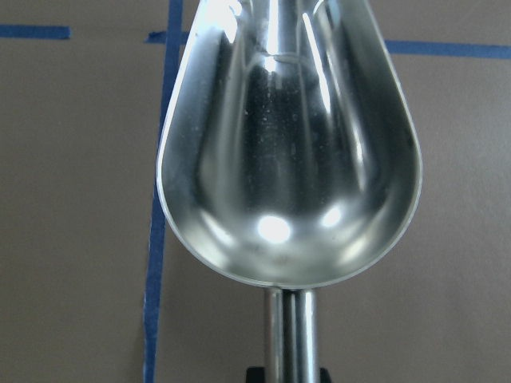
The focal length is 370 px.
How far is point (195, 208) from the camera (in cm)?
14.5
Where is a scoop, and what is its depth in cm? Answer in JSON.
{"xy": [290, 171], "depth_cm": 15.7}
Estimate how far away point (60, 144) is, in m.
0.248
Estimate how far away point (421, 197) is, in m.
0.250
